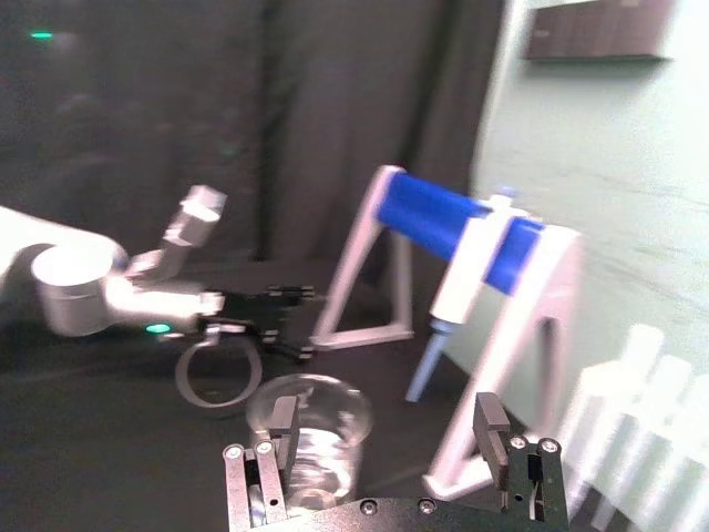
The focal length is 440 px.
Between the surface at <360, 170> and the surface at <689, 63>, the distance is 57.6 centimetres.
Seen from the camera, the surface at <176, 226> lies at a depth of 38.9 centimetres.
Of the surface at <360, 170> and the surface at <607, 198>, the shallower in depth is the surface at <607, 198>.
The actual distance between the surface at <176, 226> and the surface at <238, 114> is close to 50.1 centimetres.
